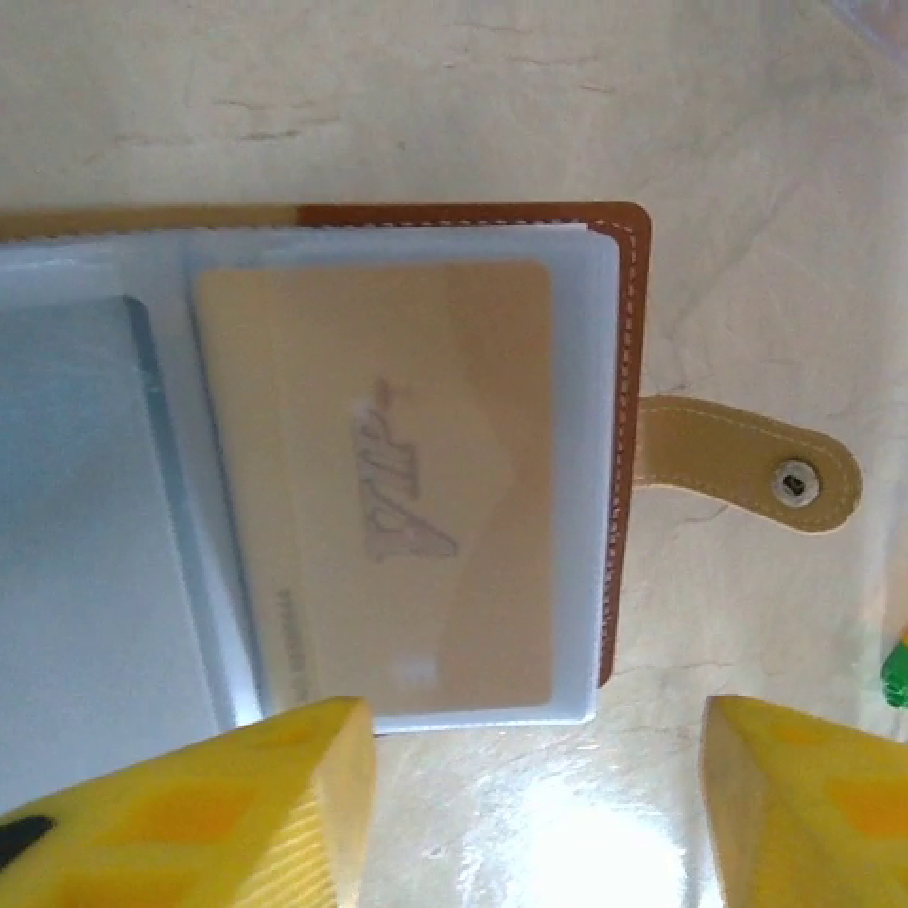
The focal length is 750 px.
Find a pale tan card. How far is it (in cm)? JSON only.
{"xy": [383, 392], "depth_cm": 11.6}
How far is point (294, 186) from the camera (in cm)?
12.1
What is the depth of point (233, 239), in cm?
10.6
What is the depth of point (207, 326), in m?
0.107
